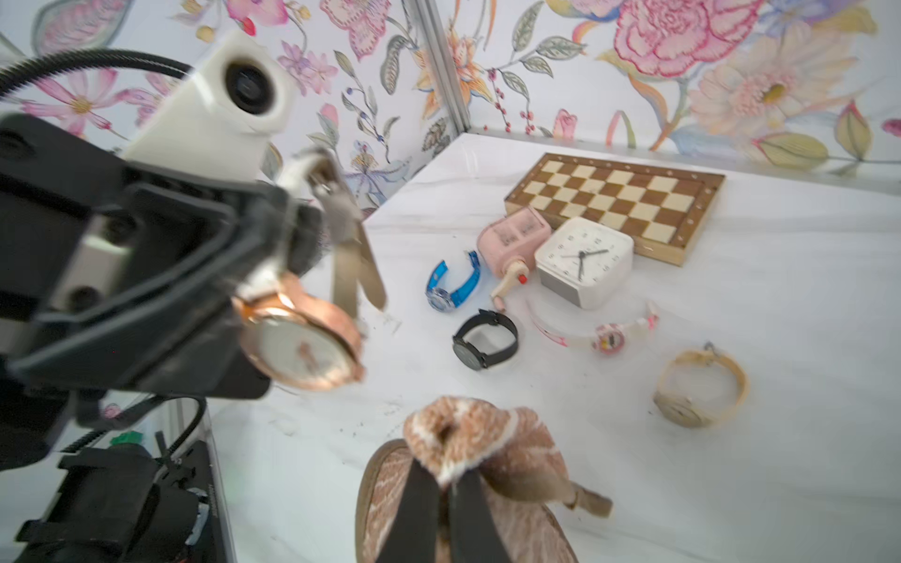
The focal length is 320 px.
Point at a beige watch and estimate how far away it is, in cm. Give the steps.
Position in the image: (674, 405)
Edge pixels: (675, 423), (726, 355)
Size in pixels = √((726 - 675)² + (423 - 355)²) = 85 px
Real size ≈ 7.6 cm
Distance from the camera = focal length · real size / size in pixels = 320 · 7.6 / 85 = 28.6 cm
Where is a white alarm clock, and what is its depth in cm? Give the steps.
Position in the image: (583, 261)
Edge pixels: (561, 296), (605, 226)
Size in pixels = √((605 - 561)² + (296 - 226)²) = 83 px
Real size ≈ 9.5 cm
Distance from the camera = focal length · real size / size in pixels = 320 · 9.5 / 83 = 36.6 cm
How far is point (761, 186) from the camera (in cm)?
37.9
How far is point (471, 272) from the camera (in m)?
0.465
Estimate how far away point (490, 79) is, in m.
0.670
